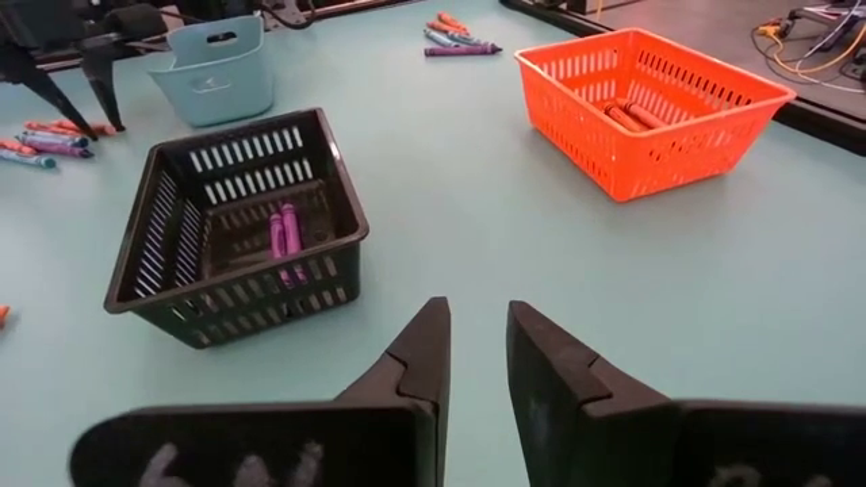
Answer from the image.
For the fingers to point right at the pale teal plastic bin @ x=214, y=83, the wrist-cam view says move up.
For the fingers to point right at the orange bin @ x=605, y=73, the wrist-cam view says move up.
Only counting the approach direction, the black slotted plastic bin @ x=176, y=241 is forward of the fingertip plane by 5.6 in.
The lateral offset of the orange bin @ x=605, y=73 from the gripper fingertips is 5.0 in to the right.
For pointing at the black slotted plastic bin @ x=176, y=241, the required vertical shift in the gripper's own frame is down.
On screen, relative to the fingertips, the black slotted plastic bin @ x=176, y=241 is higher.
